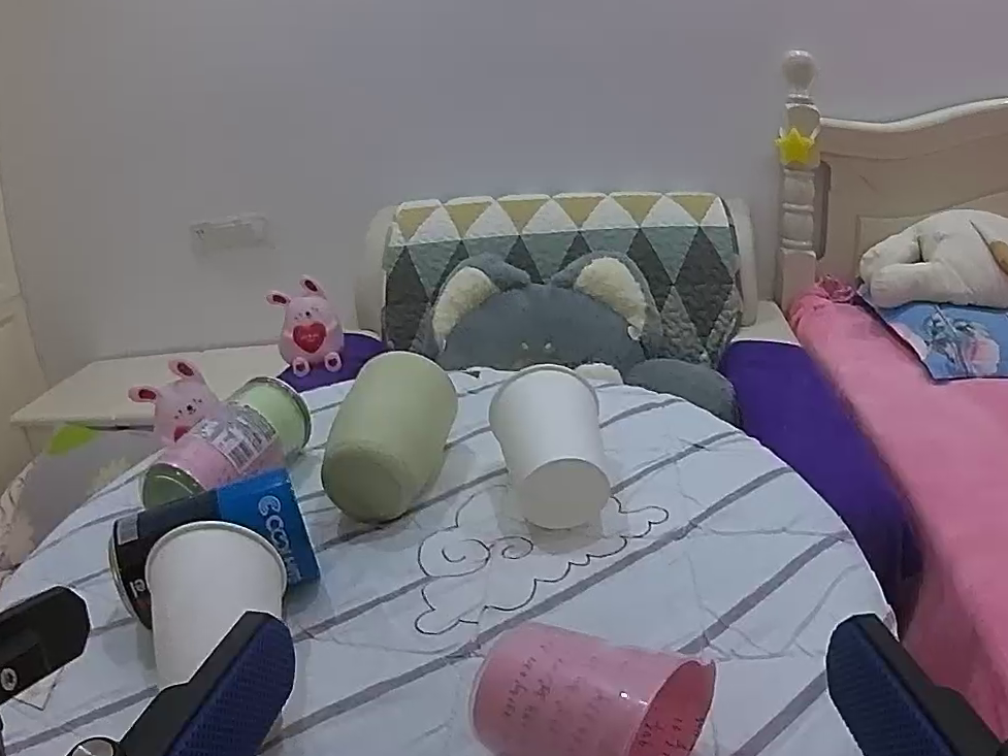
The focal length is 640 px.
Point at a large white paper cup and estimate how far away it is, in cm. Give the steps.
Pixel: (544, 414)
Edge pixels: (504, 455), (600, 439)
Apparent size = sqrt((600 - 504)^2 + (455 - 439)^2) = 97 px
True size: about 5.7 cm
Depth = focal length * true size / apparent size = 640 * 5.7 / 97 = 37.6 cm
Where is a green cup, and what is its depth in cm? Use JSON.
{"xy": [383, 455], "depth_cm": 36.1}
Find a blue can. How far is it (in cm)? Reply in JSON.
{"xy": [262, 502], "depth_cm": 30.1}
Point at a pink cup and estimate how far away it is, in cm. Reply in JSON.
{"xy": [600, 721], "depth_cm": 18.4}
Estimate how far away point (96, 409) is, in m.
1.22
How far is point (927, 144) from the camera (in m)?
1.04
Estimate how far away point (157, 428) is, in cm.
68.5
